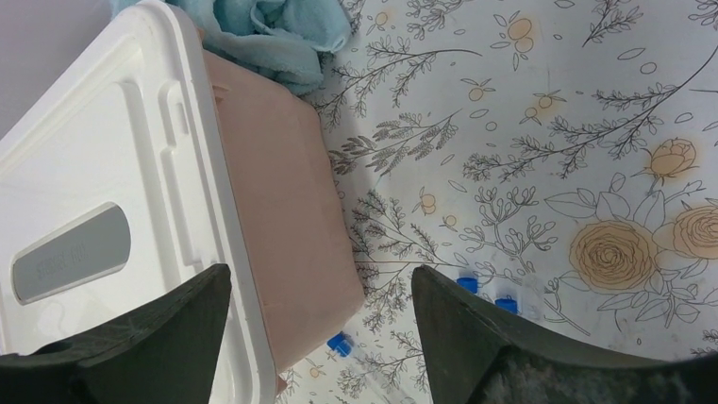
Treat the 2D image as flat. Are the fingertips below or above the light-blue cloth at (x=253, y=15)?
below

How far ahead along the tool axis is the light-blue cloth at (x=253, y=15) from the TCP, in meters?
0.232

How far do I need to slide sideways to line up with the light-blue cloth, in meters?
0.052 to the left

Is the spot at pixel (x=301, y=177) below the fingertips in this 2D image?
no

